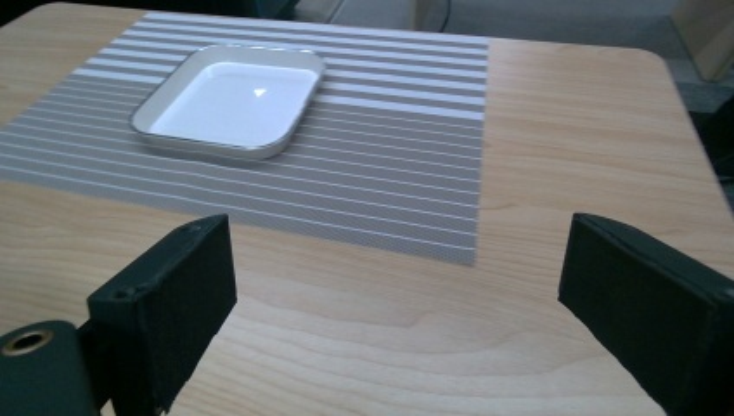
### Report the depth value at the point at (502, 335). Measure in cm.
22.0

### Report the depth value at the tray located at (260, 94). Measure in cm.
37.3

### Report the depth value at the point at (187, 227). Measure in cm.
8.2

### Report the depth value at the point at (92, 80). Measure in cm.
40.7

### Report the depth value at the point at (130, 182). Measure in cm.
30.8

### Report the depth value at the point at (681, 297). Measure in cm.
6.1

